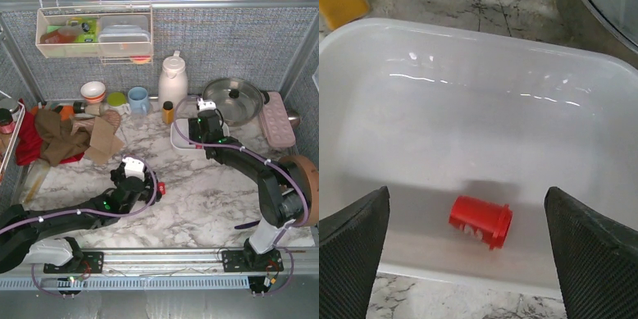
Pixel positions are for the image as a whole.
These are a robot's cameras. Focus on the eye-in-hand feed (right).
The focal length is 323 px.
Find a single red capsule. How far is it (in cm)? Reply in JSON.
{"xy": [481, 221], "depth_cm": 23.5}
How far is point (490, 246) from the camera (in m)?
0.234
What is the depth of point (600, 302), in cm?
8.7
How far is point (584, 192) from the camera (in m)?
0.270
